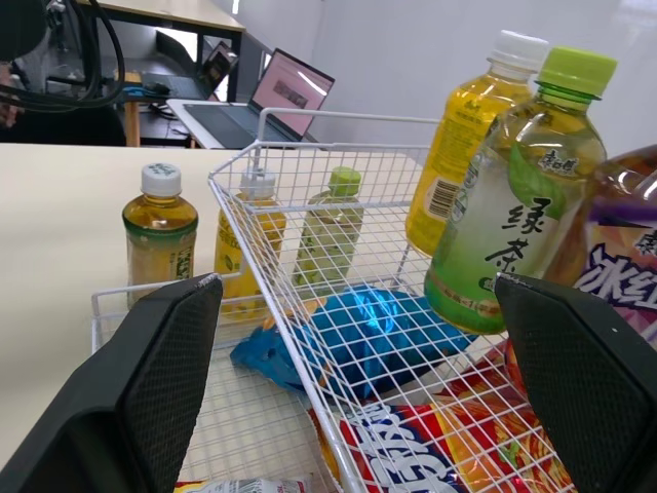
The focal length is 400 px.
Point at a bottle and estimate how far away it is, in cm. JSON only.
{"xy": [482, 98], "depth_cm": 24.3}
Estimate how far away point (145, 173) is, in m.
0.31
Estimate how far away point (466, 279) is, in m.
0.22
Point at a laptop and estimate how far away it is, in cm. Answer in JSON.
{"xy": [291, 84], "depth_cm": 117.3}
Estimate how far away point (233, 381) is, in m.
0.34
